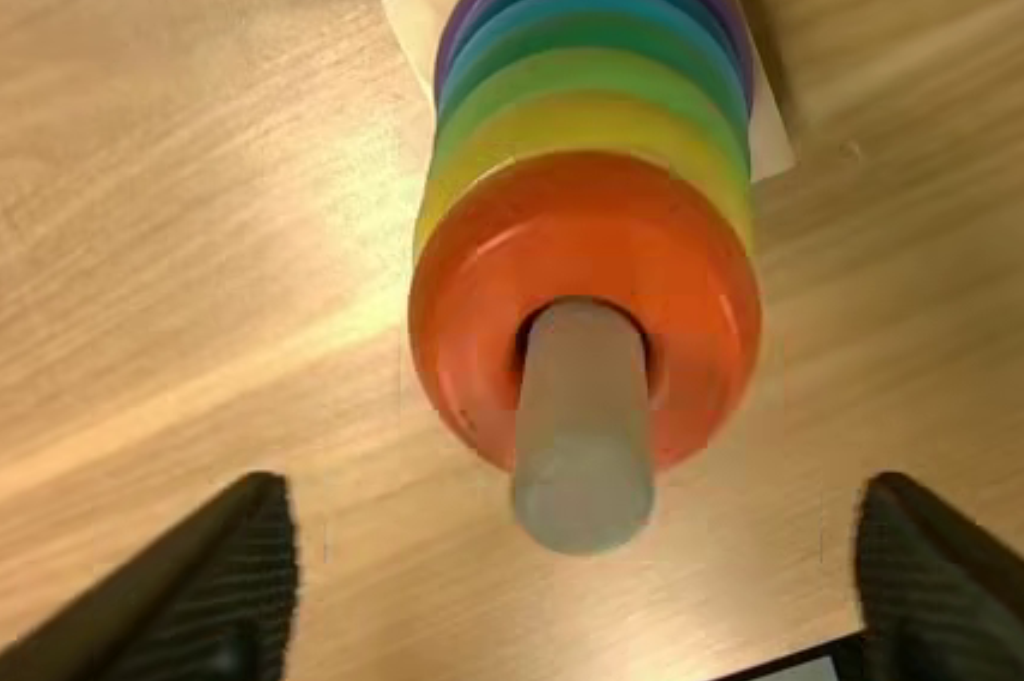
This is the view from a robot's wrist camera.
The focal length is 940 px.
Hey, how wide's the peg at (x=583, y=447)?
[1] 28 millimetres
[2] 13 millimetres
[2]
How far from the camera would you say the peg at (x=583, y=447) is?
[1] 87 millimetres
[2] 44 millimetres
[1]
